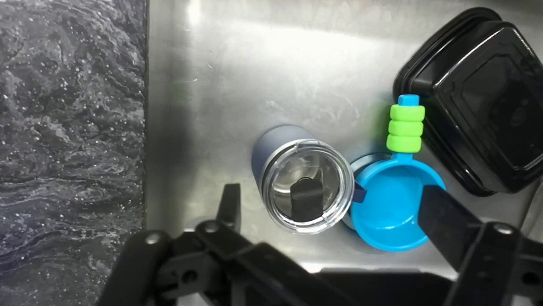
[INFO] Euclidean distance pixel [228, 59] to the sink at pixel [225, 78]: 0.8 inches.
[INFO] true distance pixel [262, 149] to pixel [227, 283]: 10.5 inches.
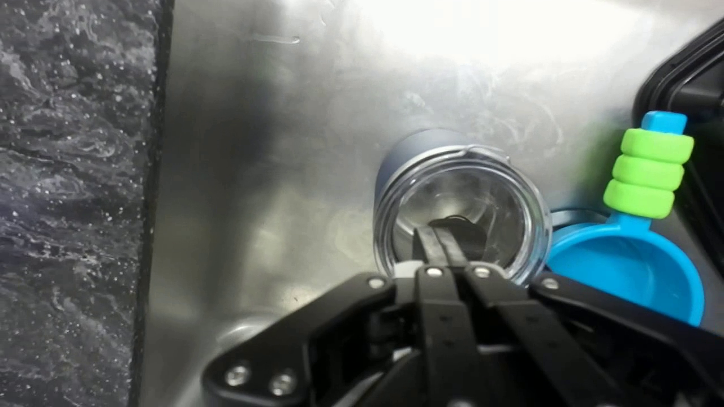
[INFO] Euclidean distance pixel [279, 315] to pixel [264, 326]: 0.6 inches.
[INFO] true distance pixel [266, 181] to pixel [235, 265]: 3.0 inches.
